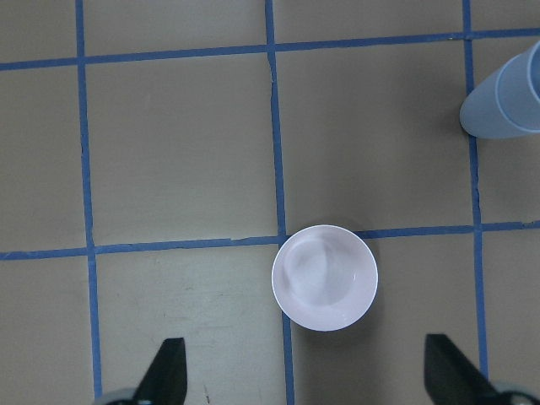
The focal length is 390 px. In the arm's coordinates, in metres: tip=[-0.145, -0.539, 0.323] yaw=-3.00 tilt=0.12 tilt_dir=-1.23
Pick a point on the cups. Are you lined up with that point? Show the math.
Cups: at (506, 97)
Where the gripper would land: (289, 253)
Gap right in the picture ≈ 0.210 m
Gap up in the picture ≈ 0.161 m
Picture right, in the arm's axes = (cos(yaw), sin(yaw)) = (cos(-3.00), sin(-3.00)) = (-0.990, -0.141)
Picture up, in the arm's axes = (-sin(yaw), cos(yaw)) = (0.141, -0.990)
Move = gap right × picture right + gap up × picture up = 0.210 × (-0.990, -0.141) + 0.161 × (0.141, -0.990) = (-0.185, -0.189) m
New position = tip + move = (-0.145, -0.539) + (-0.185, -0.189) = (-0.330, -0.728) m
Length of the move = √((-0.185)² + (-0.189)²) = 0.264 m
Lined up (within 0.02 m)? 0.264 ≥ 0.02, so no
